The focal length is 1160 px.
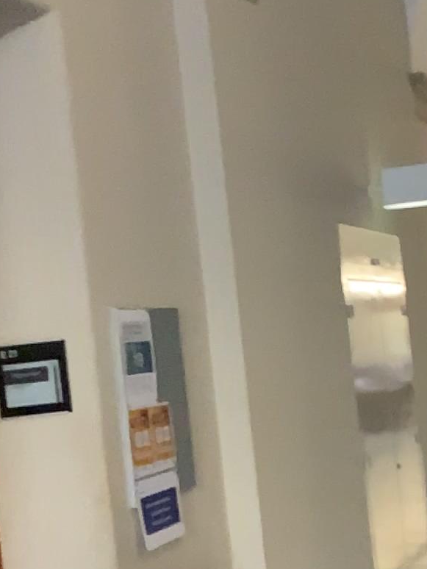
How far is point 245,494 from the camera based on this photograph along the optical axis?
162 inches

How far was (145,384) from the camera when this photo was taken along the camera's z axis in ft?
11.7

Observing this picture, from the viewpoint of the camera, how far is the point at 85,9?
3.54m

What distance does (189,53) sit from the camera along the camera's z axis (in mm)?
4101

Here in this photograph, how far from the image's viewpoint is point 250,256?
4.32 metres

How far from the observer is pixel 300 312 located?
15.4ft

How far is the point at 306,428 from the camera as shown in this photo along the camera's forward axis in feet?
15.1

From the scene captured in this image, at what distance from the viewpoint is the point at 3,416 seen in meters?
3.33
